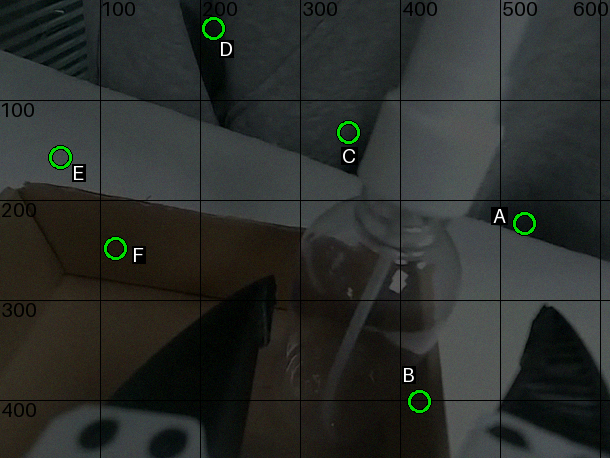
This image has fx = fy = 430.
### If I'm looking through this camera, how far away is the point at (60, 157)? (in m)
0.23

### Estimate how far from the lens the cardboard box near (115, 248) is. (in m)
0.17

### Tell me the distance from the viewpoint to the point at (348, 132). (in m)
0.24

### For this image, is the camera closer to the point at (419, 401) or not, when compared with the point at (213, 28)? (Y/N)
Y

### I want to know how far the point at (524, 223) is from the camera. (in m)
0.24

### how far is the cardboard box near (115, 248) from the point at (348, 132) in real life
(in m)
0.13

